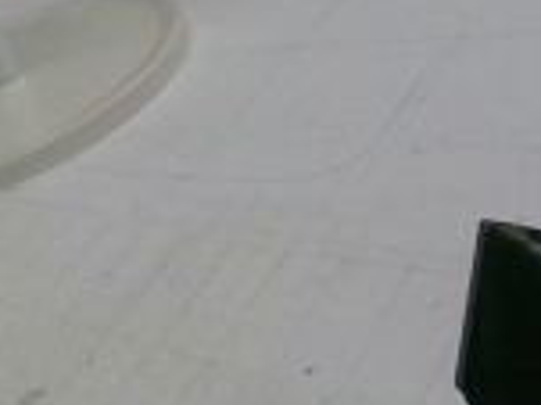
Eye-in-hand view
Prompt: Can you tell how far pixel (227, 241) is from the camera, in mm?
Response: 265 mm

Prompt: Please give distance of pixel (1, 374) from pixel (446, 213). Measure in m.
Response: 0.146 m

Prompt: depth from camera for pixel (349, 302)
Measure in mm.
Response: 227 mm

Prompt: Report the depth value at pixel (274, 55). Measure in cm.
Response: 37.2 cm

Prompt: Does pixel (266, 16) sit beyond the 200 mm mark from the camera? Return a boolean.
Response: true

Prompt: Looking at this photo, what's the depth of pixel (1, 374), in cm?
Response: 23.8 cm

